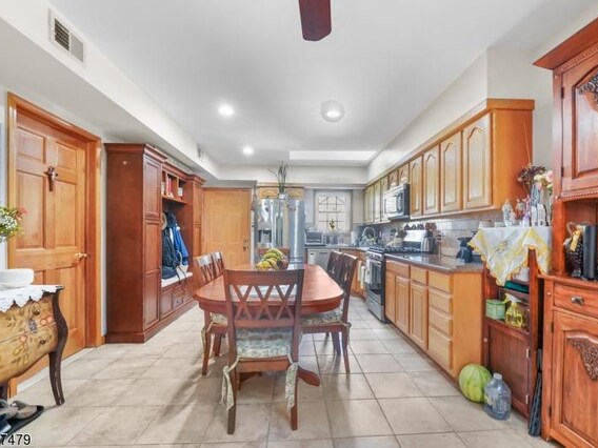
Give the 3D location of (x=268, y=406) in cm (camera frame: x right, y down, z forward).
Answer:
(-19, 121, 199)

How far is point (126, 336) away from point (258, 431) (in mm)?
2073

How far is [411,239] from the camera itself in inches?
161

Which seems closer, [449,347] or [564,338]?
[564,338]

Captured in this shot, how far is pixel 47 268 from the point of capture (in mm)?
2571

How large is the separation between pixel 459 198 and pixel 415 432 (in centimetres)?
190

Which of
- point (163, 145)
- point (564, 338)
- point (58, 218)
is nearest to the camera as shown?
point (564, 338)

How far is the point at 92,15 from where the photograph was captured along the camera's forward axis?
187 centimetres

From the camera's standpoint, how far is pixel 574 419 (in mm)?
1421

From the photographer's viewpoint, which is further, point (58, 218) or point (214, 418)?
point (58, 218)

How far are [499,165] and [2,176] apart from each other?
11.5ft

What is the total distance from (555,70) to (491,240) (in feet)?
3.32

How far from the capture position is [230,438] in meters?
1.69

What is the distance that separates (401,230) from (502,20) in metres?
2.96

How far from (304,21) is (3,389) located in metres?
2.78

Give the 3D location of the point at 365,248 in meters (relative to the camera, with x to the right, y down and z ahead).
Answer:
(1.06, 0.39, 4.67)

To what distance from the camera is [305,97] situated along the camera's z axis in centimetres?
298

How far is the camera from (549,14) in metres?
1.79

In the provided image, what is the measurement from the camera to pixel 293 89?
2.83 metres

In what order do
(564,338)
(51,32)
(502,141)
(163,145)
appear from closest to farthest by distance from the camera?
(564,338) → (51,32) → (502,141) → (163,145)

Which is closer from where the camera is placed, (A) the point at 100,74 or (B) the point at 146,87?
(A) the point at 100,74

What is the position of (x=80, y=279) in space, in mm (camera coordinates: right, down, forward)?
(-2073, 525, 2939)

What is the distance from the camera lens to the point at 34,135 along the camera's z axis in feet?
8.06
